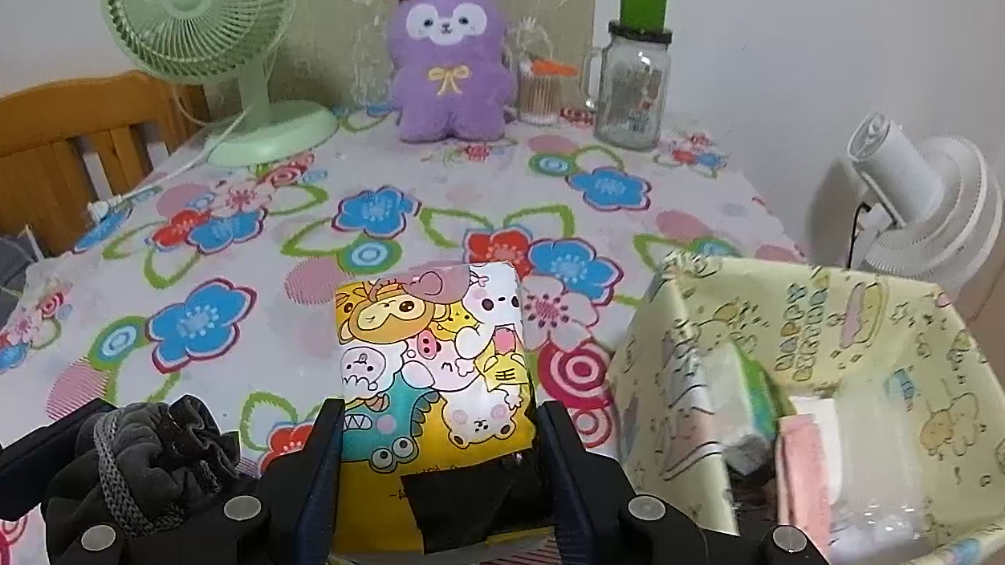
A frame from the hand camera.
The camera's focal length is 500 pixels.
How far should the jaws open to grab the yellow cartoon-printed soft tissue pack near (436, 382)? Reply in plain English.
I'd put it at 1.7 in.
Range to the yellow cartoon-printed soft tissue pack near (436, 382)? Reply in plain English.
Roughly 4.5 in.
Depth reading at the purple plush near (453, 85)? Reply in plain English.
20.1 in from the camera.
